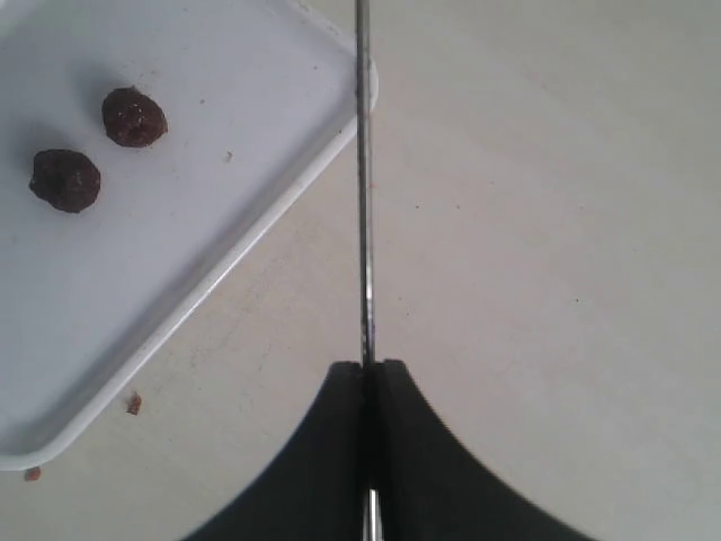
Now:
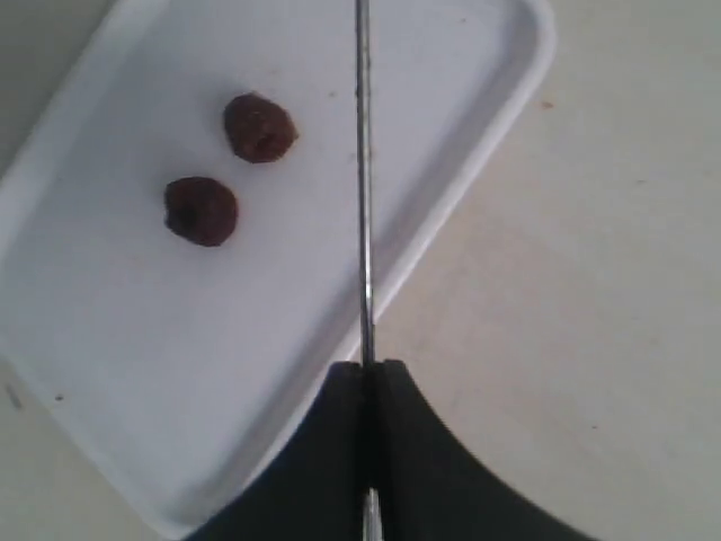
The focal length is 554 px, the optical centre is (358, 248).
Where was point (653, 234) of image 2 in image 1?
[423, 246]
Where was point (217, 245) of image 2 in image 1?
[78, 213]
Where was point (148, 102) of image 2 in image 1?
[24, 75]
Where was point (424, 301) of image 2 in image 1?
[256, 278]
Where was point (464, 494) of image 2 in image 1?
on the gripper
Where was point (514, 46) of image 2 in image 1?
[348, 96]
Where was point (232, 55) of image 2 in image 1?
[114, 51]
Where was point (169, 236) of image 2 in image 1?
[32, 198]
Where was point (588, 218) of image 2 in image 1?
[383, 229]
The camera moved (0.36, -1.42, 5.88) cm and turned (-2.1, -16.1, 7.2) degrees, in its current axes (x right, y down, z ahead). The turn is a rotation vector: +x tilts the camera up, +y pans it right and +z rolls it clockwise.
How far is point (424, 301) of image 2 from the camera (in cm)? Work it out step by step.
In image 1: (256, 278)
Lens distortion: small
Corrected for the turn = (256, 278) rotated by (2.1, 16.1, -7.2) degrees = (416, 260)
Parallax in y = 260 - 301 = -41 px
Pixels from centre = 260 - 248 = 12 px
Depth = (focal length * move down - pixels from centre * move ahead) / parallax = (554 * (-1.42) - 12 * 5.88) / (-41) = (-786.68 - 70.56) / (-41) = -857.24 / (-41) = 20.9 cm
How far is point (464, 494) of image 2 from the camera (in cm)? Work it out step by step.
In image 1: it moves with the camera, so can't triangulate
Depth by eye ~ 7.0 cm
